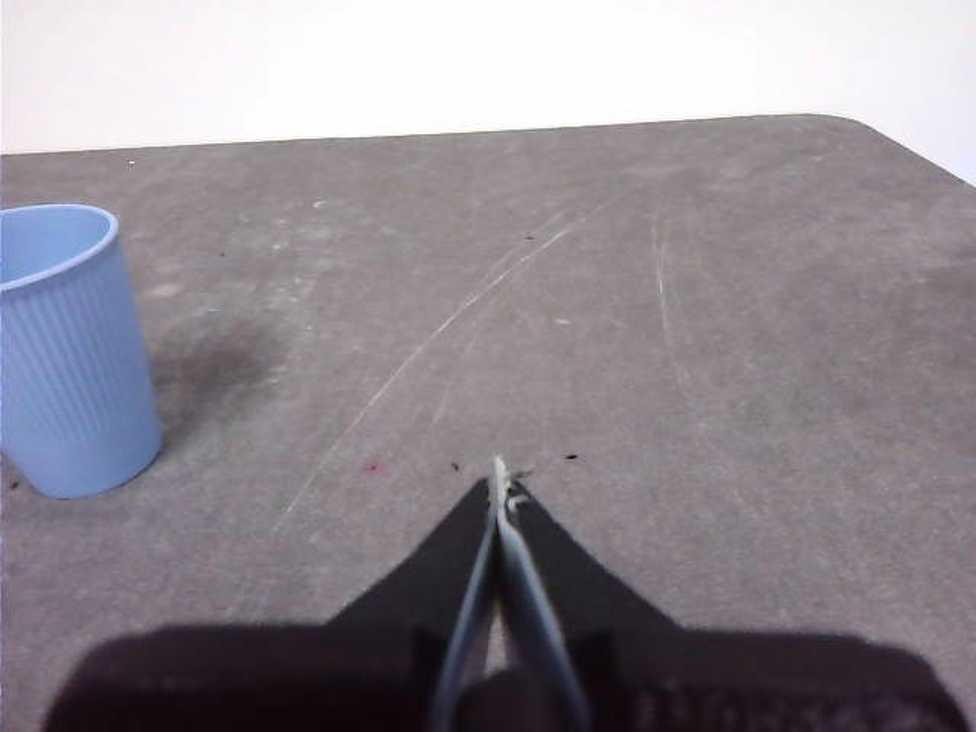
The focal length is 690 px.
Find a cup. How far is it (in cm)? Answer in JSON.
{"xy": [80, 423], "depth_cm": 27.3}
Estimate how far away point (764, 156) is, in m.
0.63
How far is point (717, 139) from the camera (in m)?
0.68
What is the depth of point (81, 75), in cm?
67.0
